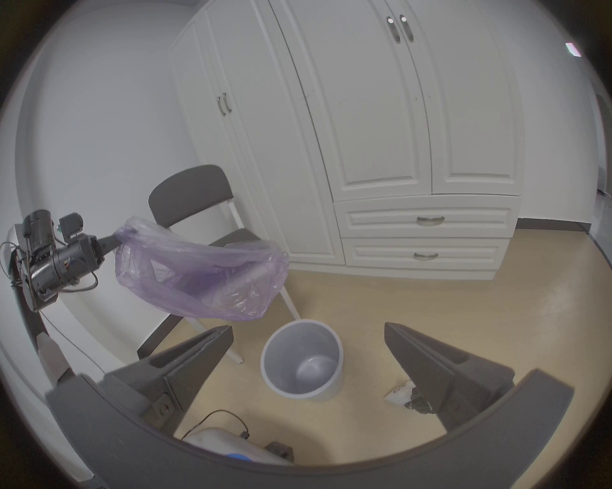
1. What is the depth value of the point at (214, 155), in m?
0.812 meters
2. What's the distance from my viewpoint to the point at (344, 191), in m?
0.656 meters
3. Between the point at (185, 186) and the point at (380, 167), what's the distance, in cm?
82.1 centimeters
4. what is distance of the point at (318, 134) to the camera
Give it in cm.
56.0 centimeters
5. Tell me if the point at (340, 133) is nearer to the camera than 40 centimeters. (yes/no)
No
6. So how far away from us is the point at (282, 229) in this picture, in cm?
93.0 centimeters
